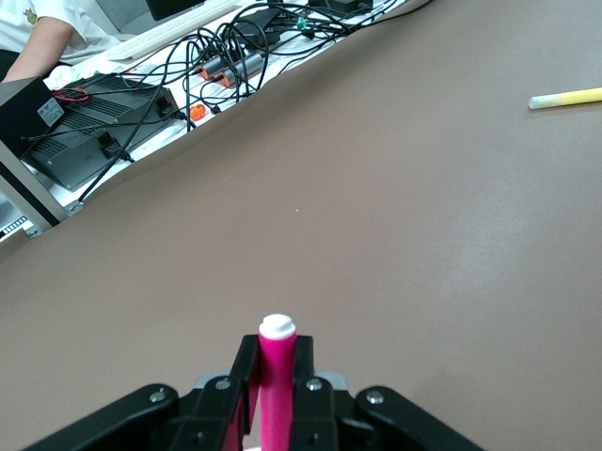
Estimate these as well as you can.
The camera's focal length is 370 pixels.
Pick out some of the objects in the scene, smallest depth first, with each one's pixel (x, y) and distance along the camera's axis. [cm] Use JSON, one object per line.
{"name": "yellow marker", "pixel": [579, 97], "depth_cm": 46.6}
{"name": "black box", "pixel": [28, 107], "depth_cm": 60.2}
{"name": "orange plastic part", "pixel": [197, 113], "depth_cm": 68.1}
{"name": "black power supply", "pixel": [256, 29], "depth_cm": 85.0}

